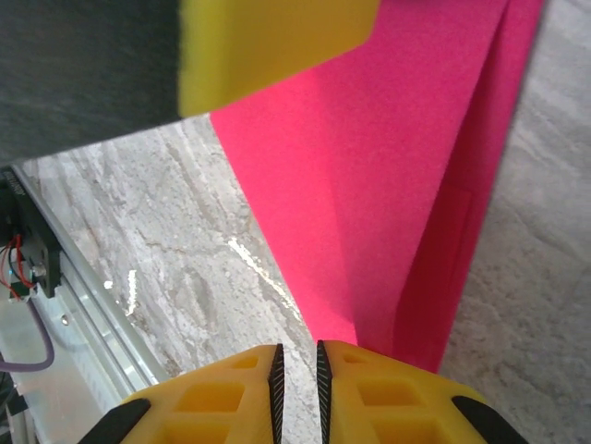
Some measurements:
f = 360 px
Left or right: where is the bright pink paper sheet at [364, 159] relative to the jaws? Answer in a sentence.

For alignment with the bright pink paper sheet, the direction of travel is right.

The bright pink paper sheet: how far in front of the fingers, along the direction the hand points? A rough figure will do. Answer in a sentence.

The bright pink paper sheet lies ahead of the gripper tips, along the gripper axis, by 2 centimeters.

